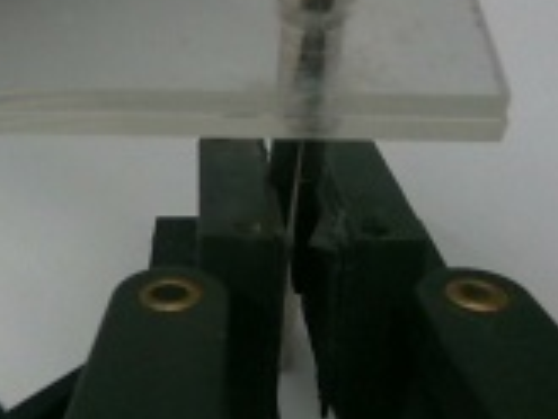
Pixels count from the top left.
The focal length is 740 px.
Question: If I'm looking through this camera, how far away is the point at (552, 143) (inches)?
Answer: Around 5.5 in

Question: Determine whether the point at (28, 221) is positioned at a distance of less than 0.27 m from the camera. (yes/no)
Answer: Yes

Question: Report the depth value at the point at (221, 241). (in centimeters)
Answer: Around 7.5 cm

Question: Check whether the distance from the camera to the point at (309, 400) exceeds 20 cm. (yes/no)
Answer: No

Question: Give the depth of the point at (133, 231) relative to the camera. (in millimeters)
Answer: Around 127 mm

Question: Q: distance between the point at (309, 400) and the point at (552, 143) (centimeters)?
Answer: Around 7.4 cm

